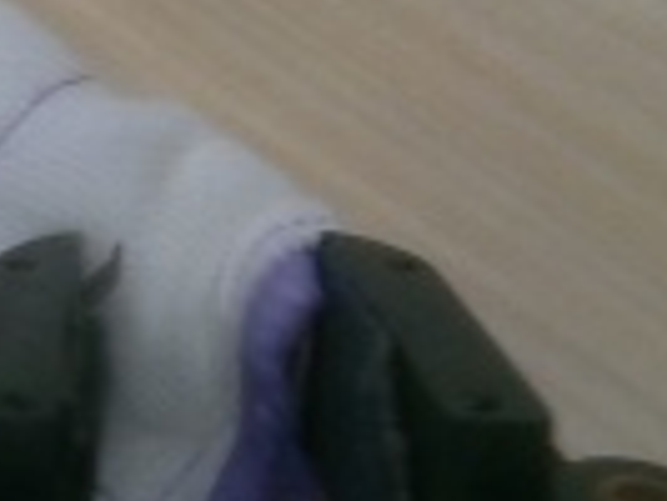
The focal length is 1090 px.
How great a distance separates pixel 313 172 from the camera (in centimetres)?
12.7

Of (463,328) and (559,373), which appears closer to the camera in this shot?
(463,328)

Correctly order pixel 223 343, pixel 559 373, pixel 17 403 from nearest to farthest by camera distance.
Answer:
pixel 17 403 < pixel 223 343 < pixel 559 373

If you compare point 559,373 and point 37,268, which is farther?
point 559,373

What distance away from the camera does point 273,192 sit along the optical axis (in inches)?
3.91

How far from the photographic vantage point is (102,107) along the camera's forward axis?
103 millimetres

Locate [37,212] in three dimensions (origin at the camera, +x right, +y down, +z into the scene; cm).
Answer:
(-2.7, -0.4, 9.8)

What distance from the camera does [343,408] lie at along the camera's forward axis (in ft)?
0.29

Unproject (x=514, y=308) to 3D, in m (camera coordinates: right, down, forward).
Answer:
(0.019, 0.006, 0.125)

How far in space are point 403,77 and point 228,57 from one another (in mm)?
21

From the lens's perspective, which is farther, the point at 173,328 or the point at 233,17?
the point at 233,17

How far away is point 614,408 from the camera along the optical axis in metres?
0.12

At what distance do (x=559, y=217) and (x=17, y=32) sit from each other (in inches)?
2.49

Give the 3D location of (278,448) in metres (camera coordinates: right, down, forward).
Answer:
(-0.005, 0.017, 0.093)

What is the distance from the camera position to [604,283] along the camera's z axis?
12.8 centimetres

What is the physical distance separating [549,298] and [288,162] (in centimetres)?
3.2

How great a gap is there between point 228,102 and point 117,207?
0.04 m

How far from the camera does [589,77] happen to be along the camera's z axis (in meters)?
0.14

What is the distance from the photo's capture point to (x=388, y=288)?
0.09 m

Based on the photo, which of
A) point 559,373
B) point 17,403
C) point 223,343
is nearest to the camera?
point 17,403

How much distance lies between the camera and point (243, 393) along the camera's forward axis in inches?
3.69

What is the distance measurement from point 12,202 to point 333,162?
0.137ft

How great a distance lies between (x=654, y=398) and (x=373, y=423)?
0.05 meters
